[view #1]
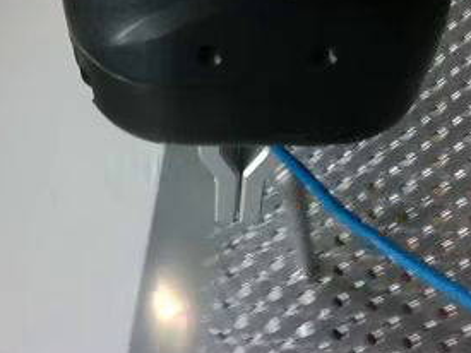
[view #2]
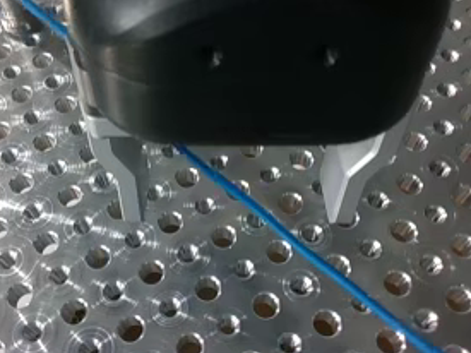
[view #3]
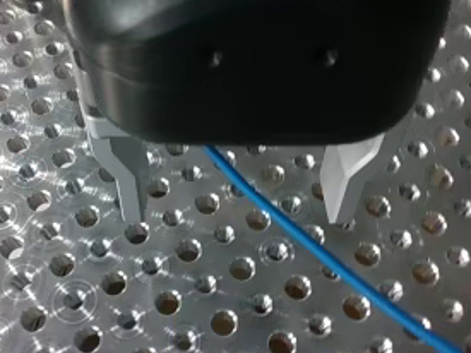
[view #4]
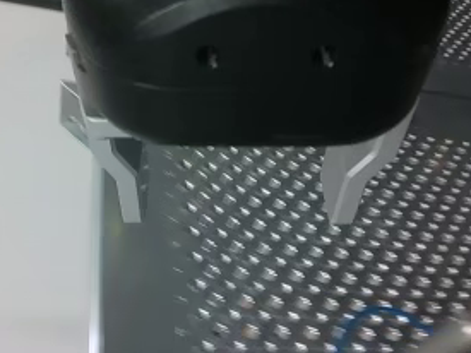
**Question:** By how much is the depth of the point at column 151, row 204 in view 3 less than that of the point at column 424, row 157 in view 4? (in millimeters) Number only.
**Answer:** 290

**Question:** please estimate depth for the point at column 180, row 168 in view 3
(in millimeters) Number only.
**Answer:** 202

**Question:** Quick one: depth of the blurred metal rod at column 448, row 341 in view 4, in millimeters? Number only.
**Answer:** 185

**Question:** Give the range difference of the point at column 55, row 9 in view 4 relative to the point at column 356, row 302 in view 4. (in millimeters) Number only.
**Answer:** 154

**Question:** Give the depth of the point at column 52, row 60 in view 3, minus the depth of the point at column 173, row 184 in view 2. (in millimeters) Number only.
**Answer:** 30

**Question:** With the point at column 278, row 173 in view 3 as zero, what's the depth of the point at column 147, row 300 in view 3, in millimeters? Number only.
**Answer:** -28

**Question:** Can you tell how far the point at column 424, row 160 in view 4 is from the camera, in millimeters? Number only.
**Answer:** 482

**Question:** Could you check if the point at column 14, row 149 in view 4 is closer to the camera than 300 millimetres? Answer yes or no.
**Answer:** no

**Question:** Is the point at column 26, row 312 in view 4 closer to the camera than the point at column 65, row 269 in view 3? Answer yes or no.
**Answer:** no

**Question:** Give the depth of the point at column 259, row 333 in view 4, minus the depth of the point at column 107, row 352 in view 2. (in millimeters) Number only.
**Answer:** 161

